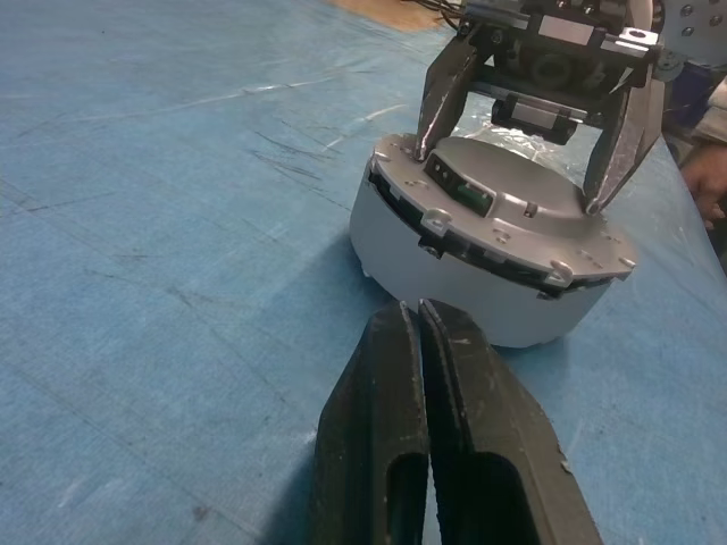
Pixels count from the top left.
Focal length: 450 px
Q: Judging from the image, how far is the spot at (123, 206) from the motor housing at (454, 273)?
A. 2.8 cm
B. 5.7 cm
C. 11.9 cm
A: C
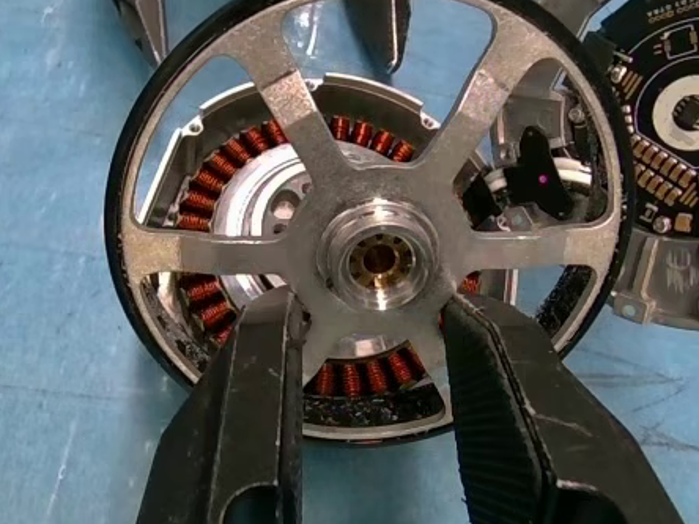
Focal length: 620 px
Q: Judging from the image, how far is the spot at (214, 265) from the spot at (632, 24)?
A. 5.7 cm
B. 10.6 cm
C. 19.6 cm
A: B
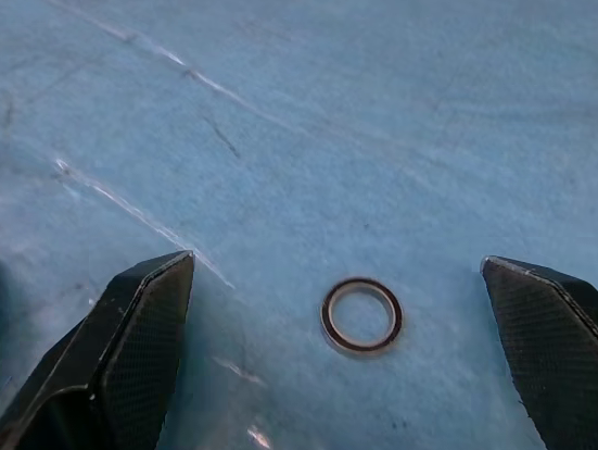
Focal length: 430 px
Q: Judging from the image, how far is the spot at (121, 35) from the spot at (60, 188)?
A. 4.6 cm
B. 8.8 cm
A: B
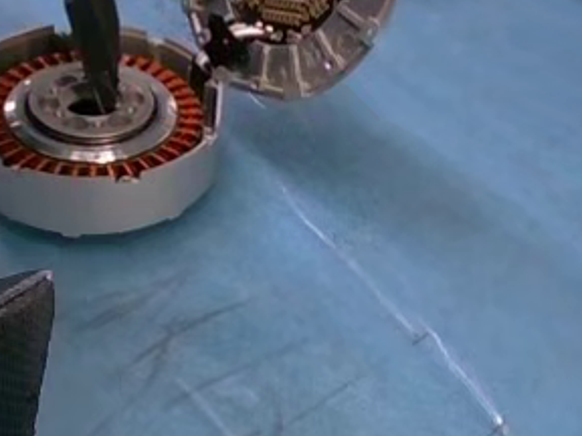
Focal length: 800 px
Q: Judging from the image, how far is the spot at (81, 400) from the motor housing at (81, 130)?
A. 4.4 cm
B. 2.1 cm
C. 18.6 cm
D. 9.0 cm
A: D
